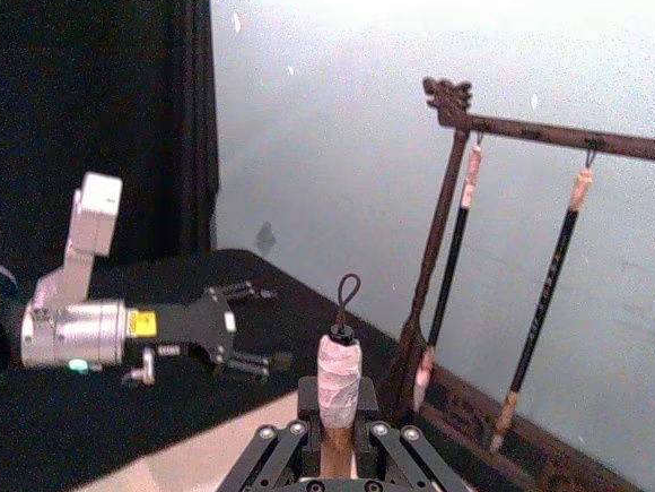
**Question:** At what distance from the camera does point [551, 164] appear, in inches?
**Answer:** ~18.9 in

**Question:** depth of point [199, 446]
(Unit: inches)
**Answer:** ~17.5 in

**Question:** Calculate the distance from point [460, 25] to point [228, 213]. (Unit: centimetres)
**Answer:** ~64.0 cm

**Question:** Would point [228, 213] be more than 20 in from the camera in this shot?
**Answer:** yes

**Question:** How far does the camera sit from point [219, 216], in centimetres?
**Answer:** ~104.0 cm

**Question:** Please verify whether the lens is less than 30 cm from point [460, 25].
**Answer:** no

